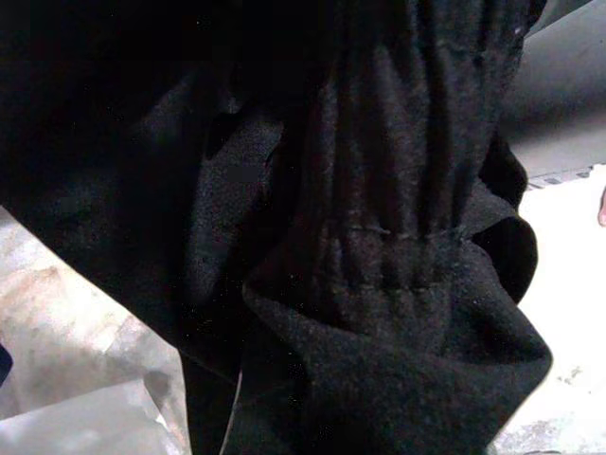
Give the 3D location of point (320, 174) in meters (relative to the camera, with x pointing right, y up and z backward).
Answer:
(0.002, 0.008, -0.061)

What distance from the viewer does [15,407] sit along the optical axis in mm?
678

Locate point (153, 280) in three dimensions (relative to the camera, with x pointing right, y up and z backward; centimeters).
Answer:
(-3.7, -1.3, -9.3)

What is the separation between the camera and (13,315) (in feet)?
2.386

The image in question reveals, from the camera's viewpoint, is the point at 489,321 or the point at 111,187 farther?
the point at 111,187

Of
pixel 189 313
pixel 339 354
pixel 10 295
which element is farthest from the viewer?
pixel 10 295

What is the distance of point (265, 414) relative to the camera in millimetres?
62

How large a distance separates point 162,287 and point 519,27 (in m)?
0.089

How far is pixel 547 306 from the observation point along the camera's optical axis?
67.7 centimetres

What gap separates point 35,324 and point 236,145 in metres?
0.829

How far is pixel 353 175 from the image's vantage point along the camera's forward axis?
59mm

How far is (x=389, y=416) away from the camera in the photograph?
0.056 meters

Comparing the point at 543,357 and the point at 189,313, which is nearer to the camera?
the point at 543,357

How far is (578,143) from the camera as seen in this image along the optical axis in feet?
0.593

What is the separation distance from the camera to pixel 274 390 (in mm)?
62

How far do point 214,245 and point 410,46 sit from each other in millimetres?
60

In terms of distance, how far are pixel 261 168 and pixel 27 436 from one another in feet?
1.882

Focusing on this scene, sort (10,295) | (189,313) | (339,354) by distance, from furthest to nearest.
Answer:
(10,295)
(189,313)
(339,354)

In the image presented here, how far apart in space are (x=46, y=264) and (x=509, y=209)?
87.7 cm

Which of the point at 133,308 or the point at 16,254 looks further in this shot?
the point at 16,254

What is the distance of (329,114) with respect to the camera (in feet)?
0.199

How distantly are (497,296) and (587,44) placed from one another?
0.160 metres

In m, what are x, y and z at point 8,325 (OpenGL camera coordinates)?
(-0.563, -0.187, -0.721)
